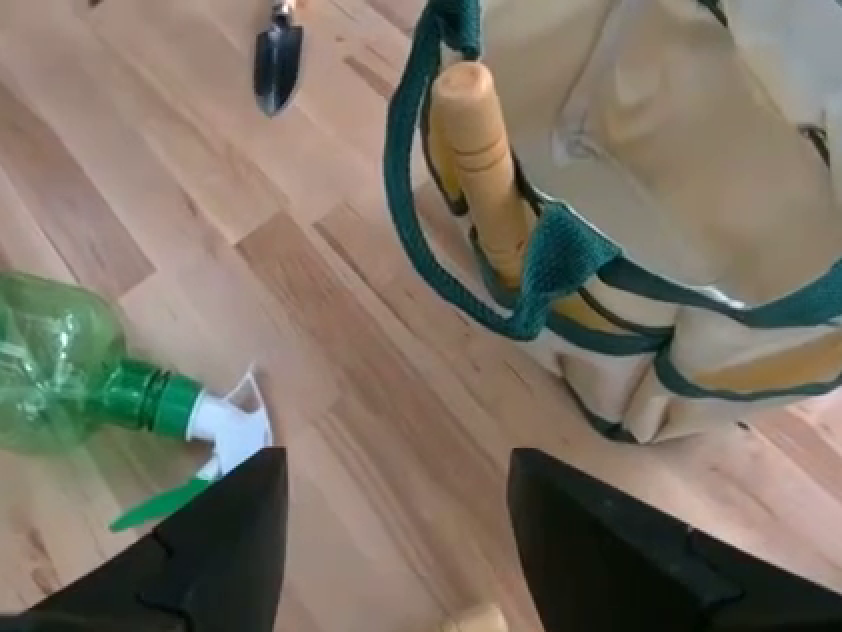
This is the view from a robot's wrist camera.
Say how far the tool tip is from the bottle at pixel <37, 379>.
1) 23.7cm
2) 35.6cm
1
Is it the wooden-handled trowel at pixel <277, 71> or the wooden handle at pixel <467, 101> that's closer to the gripper fingers?
1) the wooden-handled trowel
2) the wooden handle
2
how far in front of the tool tip is the bag at pixel <739, 151>, along the approach
1) 19.8cm
2) 6.0cm
3) 36.0cm
4) 10.9cm
1
Exercise: find the lateral displacement from the fingertips to the bag at pixel <739, 151>.
1) 15.8cm left
2) 15.8cm right
2
In the gripper's frame of reference, is the bag at pixel <739, 151> up or down from the jaws' axis, and how much?
1) 4.3cm up
2) 4.3cm down
1
